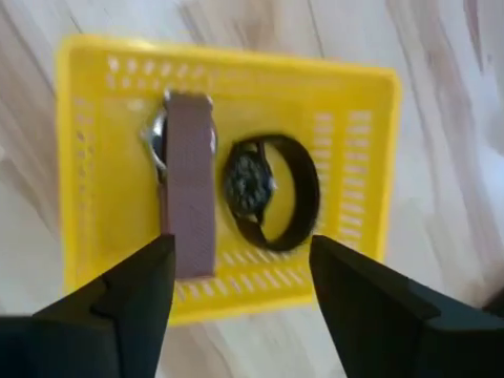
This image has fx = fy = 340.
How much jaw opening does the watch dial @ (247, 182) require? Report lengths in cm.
Approximately 2.6 centimeters.
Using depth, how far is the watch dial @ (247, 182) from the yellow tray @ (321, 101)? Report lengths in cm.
Approximately 6.4 centimeters.
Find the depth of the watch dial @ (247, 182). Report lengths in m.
Approximately 0.186 meters.
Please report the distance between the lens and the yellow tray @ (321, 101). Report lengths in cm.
Approximately 19.4 centimeters.
